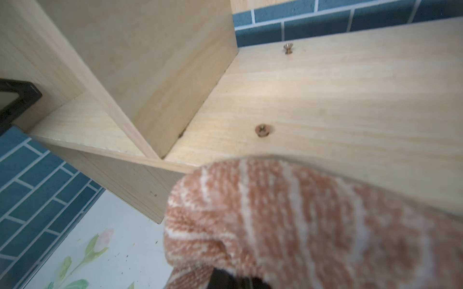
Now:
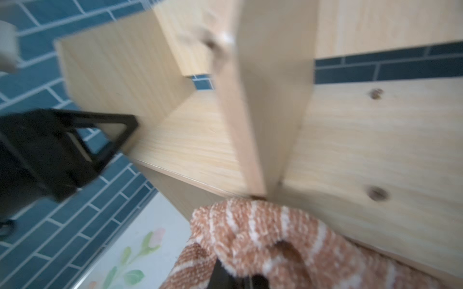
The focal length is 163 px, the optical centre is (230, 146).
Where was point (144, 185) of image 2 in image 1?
[87, 186]
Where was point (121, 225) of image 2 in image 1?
[61, 235]
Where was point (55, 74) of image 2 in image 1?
out of view
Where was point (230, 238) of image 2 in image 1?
moved
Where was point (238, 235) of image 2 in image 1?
moved
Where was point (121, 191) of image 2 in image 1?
[55, 196]
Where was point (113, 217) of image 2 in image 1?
[48, 228]
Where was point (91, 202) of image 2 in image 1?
[10, 214]
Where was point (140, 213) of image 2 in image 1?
[83, 217]
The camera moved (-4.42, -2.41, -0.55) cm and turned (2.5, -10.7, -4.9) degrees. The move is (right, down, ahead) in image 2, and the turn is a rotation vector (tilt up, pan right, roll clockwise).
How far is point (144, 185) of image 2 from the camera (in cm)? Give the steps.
Same point in image 1: (87, 186)
Lens distortion: small
With the camera's turn undone = (87, 186) rotated by (-2.5, 10.7, 4.9) degrees = (130, 178)
Disparity in x = 130 − 144 = -14 px
Pixels from centre = 130 − 230 = -100 px
Depth = (focal length × move right − pixels from centre × move ahead) ÷ disparity = (163 × (-4.42) − (-100) × (-0.55)) ÷ (-14) = (-720.46 − 55) ÷ (-14) = -775.46 ÷ (-14) = 55.4 cm
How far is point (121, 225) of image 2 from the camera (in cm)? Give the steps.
Same point in image 1: (61, 235)
Lens distortion: small, but non-square pixels can throw off triangulation
Estimated depth ≈ 52.0 cm
